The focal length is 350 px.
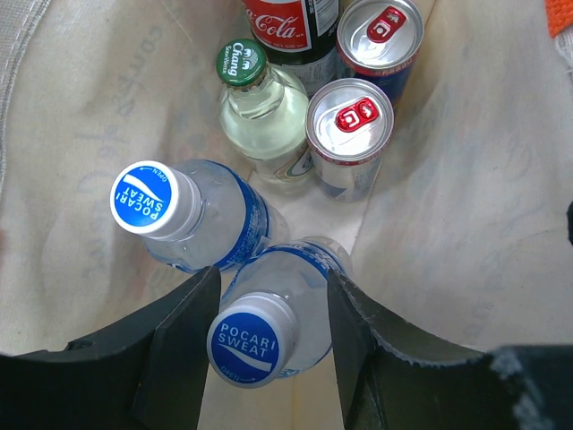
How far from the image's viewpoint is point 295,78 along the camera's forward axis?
236mm

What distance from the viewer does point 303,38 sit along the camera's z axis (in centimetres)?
21.2

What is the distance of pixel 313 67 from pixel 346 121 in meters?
0.066

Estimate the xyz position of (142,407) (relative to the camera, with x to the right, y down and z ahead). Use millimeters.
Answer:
(-30, 38, 69)

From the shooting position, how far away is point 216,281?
13.8 cm

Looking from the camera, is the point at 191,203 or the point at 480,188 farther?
the point at 480,188

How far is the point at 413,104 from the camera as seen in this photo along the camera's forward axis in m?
0.274

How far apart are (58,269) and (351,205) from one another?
0.241 m

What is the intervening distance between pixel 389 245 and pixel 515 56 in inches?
6.17

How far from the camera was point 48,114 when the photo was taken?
138 millimetres

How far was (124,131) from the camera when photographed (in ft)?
0.597

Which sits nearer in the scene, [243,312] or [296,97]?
[243,312]

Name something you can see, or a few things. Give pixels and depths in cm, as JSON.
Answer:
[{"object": "upright bottle", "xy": [253, 339], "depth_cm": 10.7}, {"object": "bag", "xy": [466, 224], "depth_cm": 18.5}]

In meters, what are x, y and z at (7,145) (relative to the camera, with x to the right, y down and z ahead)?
(-0.102, -0.026, 0.123)

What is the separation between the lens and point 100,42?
15.0cm

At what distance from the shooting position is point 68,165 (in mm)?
151

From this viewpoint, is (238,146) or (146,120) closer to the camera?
(146,120)

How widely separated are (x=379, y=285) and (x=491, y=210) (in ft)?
0.379
